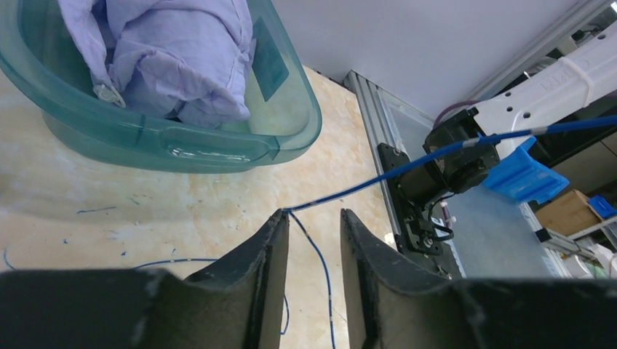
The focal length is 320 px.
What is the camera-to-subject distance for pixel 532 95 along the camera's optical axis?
0.36 m

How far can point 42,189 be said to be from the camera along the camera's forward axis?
21.7 centimetres

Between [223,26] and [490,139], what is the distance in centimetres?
31.6

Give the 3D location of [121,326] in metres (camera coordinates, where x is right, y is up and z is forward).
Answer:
(-0.019, -0.015, 0.030)

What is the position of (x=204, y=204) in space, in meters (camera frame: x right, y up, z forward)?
(-0.099, -0.027, 0.285)

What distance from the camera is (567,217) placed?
305.9cm

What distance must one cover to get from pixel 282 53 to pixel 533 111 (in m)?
0.30

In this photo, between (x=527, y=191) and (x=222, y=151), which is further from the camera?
(x=527, y=191)

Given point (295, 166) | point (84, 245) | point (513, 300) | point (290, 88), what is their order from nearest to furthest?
point (513, 300)
point (84, 245)
point (290, 88)
point (295, 166)

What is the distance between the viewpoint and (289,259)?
30.4 centimetres

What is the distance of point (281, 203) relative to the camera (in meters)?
0.34

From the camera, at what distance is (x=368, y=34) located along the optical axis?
2.059ft

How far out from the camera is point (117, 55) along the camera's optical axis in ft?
0.91

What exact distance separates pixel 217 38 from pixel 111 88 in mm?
105

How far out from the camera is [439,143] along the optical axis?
411mm

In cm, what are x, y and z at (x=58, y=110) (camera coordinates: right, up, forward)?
(-14.2, 3.6, 17.2)

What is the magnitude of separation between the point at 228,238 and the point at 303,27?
0.47 meters

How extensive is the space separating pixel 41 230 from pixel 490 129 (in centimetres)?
43.8

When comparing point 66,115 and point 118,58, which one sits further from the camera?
point 118,58

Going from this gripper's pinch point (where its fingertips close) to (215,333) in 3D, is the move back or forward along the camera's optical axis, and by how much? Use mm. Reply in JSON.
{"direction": "back", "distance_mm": 97}

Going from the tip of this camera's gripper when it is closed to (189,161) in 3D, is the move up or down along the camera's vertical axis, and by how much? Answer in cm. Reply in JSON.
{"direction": "up", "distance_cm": 2.9}

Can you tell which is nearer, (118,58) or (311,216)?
(118,58)

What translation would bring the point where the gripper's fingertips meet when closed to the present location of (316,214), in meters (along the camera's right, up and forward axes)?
(0.003, -0.026, 0.214)

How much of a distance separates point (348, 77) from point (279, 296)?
633 mm

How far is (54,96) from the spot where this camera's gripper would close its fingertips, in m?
0.16

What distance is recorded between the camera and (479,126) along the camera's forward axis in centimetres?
38.5

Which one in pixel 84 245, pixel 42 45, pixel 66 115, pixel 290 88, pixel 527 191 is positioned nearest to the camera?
pixel 66 115
